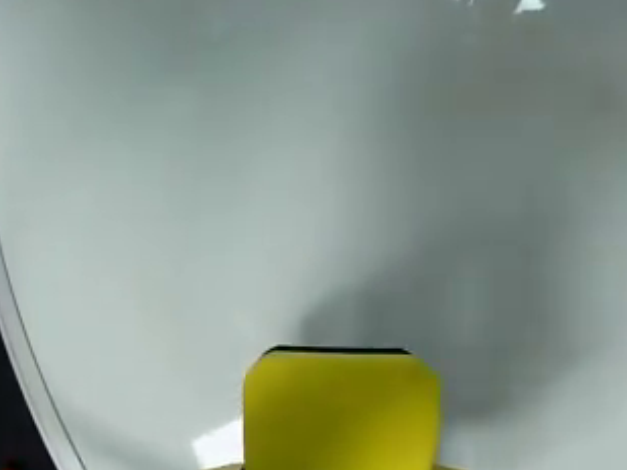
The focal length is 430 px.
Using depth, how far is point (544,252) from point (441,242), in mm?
41
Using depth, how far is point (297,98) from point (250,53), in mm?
32
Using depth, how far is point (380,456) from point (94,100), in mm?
192
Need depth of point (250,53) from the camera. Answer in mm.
173
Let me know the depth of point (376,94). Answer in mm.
163
